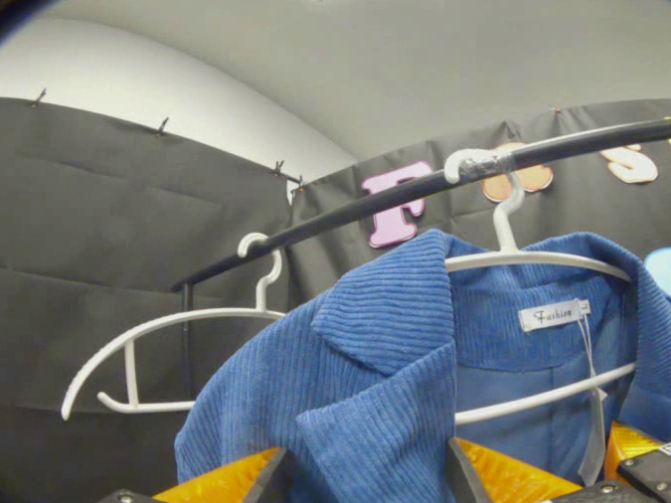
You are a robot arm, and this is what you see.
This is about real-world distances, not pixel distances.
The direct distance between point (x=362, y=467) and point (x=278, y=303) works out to 106.5 cm.
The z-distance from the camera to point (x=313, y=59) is 184.5 cm.
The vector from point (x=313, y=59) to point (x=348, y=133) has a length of 92.3 cm.
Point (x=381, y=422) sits 10.4 cm from the camera.
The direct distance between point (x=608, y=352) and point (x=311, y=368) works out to 21.1 cm.
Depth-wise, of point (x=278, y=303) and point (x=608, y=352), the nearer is point (x=608, y=352).
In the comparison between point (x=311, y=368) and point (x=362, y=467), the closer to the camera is point (x=362, y=467).
